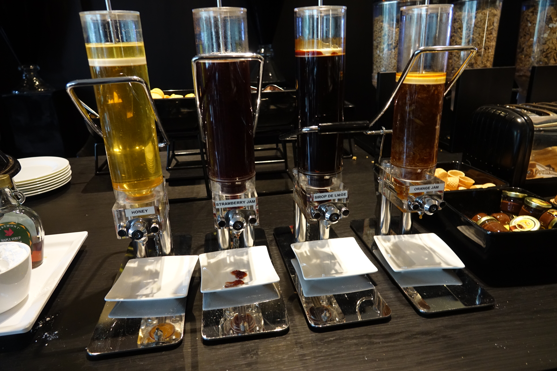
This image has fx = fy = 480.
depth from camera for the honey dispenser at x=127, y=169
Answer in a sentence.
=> The camera is 0.731 meters from the honey dispenser at x=127, y=169.
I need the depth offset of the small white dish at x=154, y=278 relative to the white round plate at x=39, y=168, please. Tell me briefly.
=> Approximately -0.480 meters.
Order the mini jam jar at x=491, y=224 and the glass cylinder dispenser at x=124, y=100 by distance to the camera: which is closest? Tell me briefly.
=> Going with the glass cylinder dispenser.
